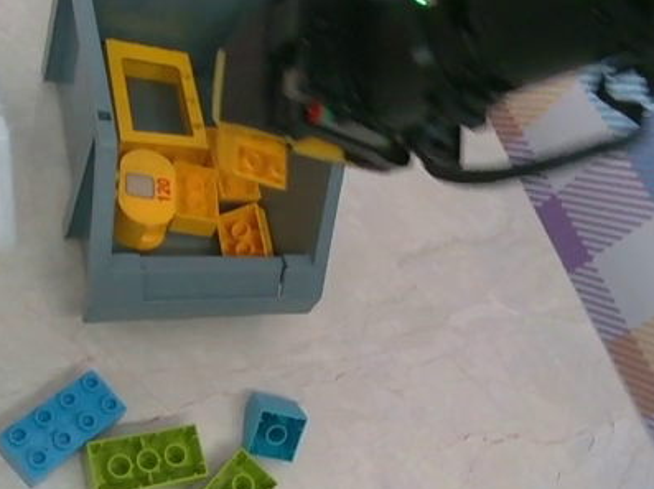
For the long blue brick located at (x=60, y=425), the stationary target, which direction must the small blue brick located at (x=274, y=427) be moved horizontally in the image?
Left.
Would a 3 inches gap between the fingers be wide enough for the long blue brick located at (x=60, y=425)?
Yes.
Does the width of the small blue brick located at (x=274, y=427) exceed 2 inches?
No.
